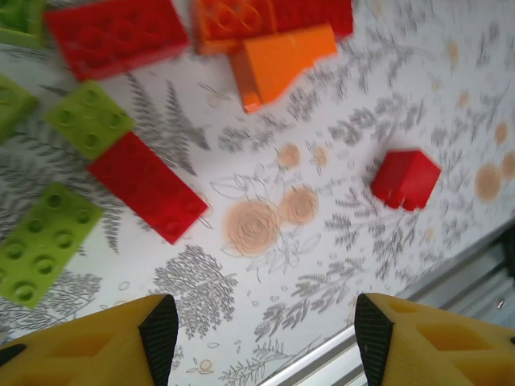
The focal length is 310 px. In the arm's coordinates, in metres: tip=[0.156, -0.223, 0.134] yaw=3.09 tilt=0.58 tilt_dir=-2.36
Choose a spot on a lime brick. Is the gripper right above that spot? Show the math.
Lime brick: pixel (52, 231)
Where the gripper would land: (189, 241)
Error right in the picture ~ -0.075 m
Error up in the picture ~ 0.014 m
Picture right, in the arm's axes = (cos(yaw), sin(yaw)) = (cos(3.09), sin(3.09)) = (-0.999, 0.052)
Picture up, in the arm's axes = (-sin(yaw), cos(yaw)) = (-0.052, -0.999)
Move = error right * picture right + error up * picture up = -0.075 * (-0.999, 0.052) + 0.014 * (-0.052, -0.999) = (0.074, -0.018) m
Goal = tip + move = (0.156, -0.223) + (0.074, -0.018) = (0.230, -0.241) m
Distance to move = sqrt(0.074**2 + (-0.018)**2) = 0.076 m
Lined up (within 0.02 m)? 0.076 >= 0.02, so no
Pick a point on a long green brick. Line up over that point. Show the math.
Long green brick: pixel (18, 104)
Where the gripper would land: (189, 241)
Error right in the picture ~ -0.085 m
Error up in the picture ~ 0.078 m
Picture right, in the arm's axes = (cos(yaw), sin(yaw)) = (cos(3.09), sin(3.09)) = (-0.999, 0.052)
Picture up, in the arm's axes = (-sin(yaw), cos(yaw)) = (-0.052, -0.999)
Move = error right * picture right + error up * picture up = -0.085 * (-0.999, 0.052) + 0.078 * (-0.052, -0.999) = (0.081, -0.082) m
Goal = tip + move = (0.156, -0.223) + (0.081, -0.082) = (0.237, -0.305) m
Distance to move = sqrt(0.081**2 + (-0.082)**2) = 0.115 m
Already lined up (within 0.02 m)? 0.115 >= 0.02, so no
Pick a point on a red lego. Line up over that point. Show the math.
Red lego: pixel (406, 177)
Where the gripper would land: (189, 241)
Error right in the picture ~ 0.157 m
Error up in the picture ~ 0.040 m
Picture right, in the arm's axes = (cos(yaw), sin(yaw)) = (cos(3.09), sin(3.09)) = (-0.999, 0.052)
Picture up, in the arm's axes = (-sin(yaw), cos(yaw)) = (-0.052, -0.999)
Move = error right * picture right + error up * picture up = 0.157 * (-0.999, 0.052) + 0.040 * (-0.052, -0.999) = (-0.159, -0.032) m
Goal = tip + move = (0.156, -0.223) + (-0.159, -0.032) = (-0.003, -0.255) m
Distance to move = sqrt((-0.159)**2 + (-0.032)**2) = 0.162 m
Already lined up (within 0.02 m)? 0.162 >= 0.02, so no
